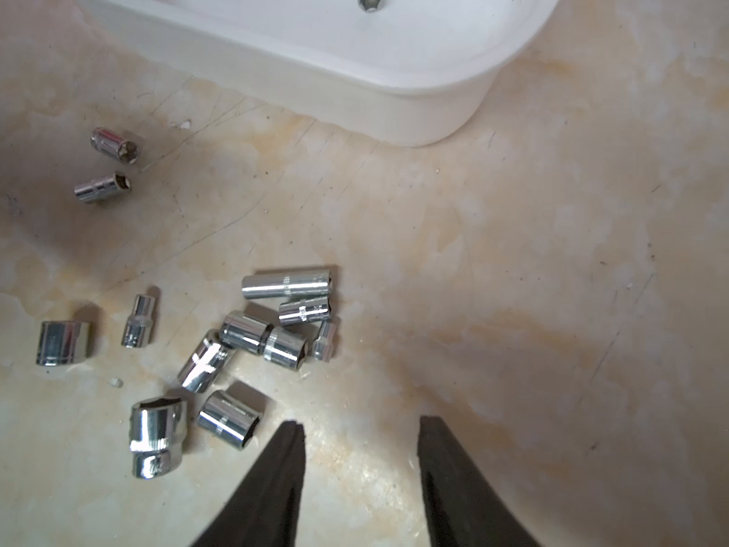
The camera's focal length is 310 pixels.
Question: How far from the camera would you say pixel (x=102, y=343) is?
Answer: 17.3 centimeters

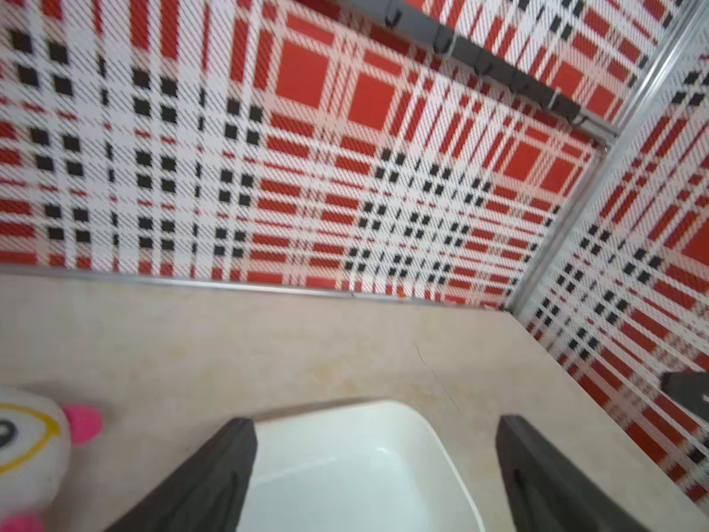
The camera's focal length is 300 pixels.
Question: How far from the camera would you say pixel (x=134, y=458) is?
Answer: 29.9 centimeters

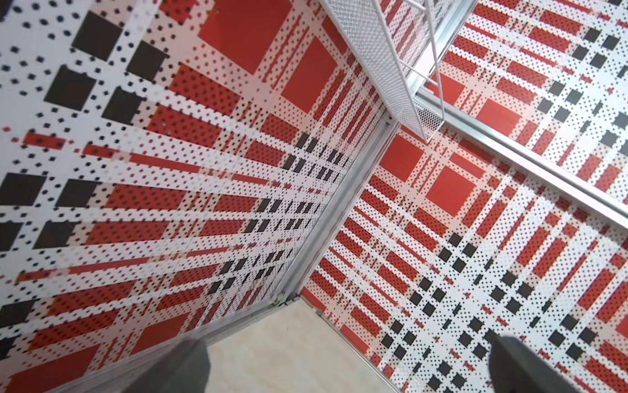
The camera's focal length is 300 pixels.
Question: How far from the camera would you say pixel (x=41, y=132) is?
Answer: 19.4 centimeters

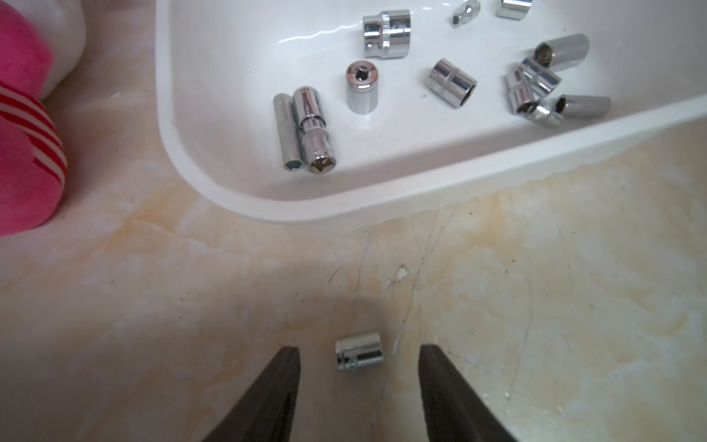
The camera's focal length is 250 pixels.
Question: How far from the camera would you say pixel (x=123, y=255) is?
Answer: 13.6 centimeters

